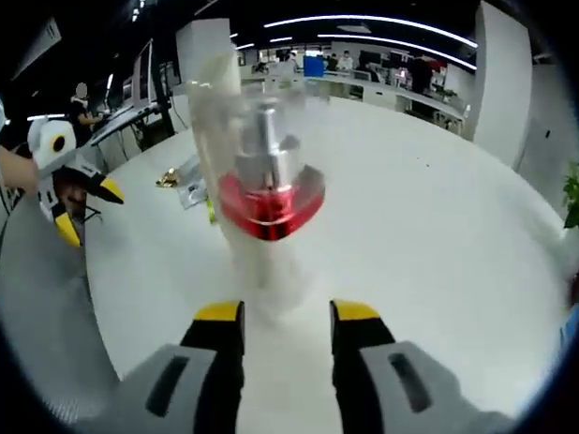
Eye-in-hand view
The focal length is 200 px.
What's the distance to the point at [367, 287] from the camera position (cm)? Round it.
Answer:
Somewhere near 17 cm.
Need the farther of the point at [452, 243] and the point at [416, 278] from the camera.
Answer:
The farther one is the point at [452, 243].
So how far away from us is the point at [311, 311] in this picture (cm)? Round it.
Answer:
Somewhere near 16 cm.
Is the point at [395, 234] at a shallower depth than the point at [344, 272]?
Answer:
nope
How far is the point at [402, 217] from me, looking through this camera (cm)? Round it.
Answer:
24 cm from the camera.
